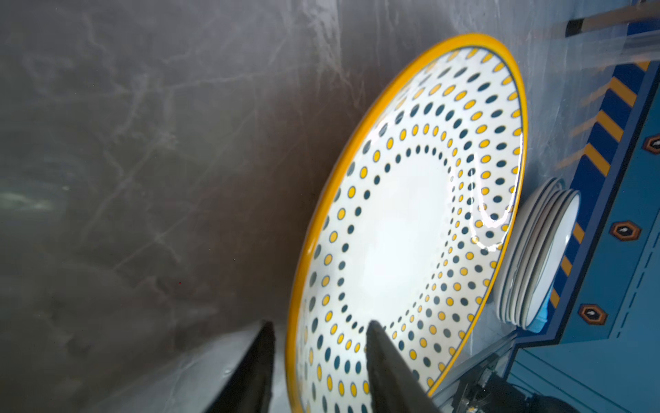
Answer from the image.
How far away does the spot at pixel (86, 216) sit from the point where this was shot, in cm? 6.3 centimetres.
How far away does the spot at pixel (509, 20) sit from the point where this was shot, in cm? 17.9 centimetres.
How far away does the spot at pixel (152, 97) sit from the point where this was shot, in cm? 6.5 centimetres.
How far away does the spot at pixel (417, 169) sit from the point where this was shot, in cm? 13.6 centimetres.
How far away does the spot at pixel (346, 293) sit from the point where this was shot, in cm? 12.6 centimetres.
